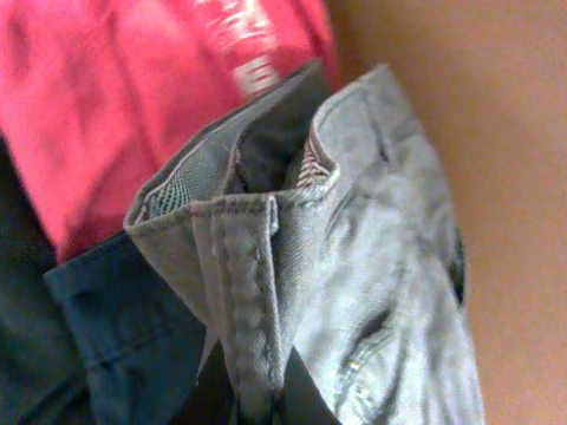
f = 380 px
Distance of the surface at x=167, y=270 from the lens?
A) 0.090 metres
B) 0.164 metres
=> A
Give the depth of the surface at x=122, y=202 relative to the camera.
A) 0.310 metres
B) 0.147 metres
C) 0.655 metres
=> B
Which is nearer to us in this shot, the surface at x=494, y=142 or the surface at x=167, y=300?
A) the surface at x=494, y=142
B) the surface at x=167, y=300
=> B
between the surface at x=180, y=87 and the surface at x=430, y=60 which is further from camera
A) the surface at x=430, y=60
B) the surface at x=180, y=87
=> A
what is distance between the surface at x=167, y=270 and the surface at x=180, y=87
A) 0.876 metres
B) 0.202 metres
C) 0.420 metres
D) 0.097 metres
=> D
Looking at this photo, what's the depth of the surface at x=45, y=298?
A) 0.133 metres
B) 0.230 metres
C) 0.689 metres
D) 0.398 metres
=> A
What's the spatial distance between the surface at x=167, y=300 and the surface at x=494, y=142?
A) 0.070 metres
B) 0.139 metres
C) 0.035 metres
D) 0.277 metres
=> D
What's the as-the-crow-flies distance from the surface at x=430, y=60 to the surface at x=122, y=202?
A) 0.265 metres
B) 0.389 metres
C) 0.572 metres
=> A
